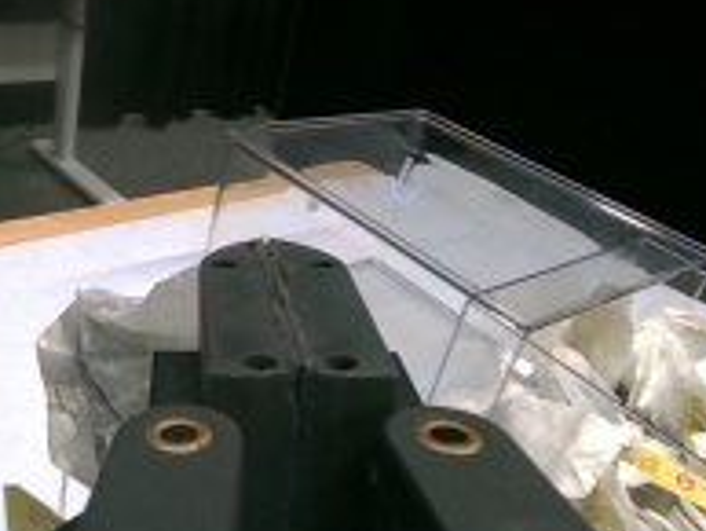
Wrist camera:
- 30 inches: is pixel (34, 283) farther than that from the camera?
- no
- how much further is pixel (528, 122) than pixel (426, 444) from the cam
- roughly 50.0 inches
- What depth does the camera see pixel (678, 386) at?
- roughly 14.9 inches
- Is pixel (107, 199) further back in the scene than pixel (378, 203)?
- yes
- Estimate the camera's range to pixel (224, 108).
- roughly 101.8 inches
- What distance is there between pixel (224, 108) and pixel (107, 199)?
- roughly 32.7 inches
- How far is pixel (678, 386) away from pixel (528, 122)?
- roughly 39.9 inches
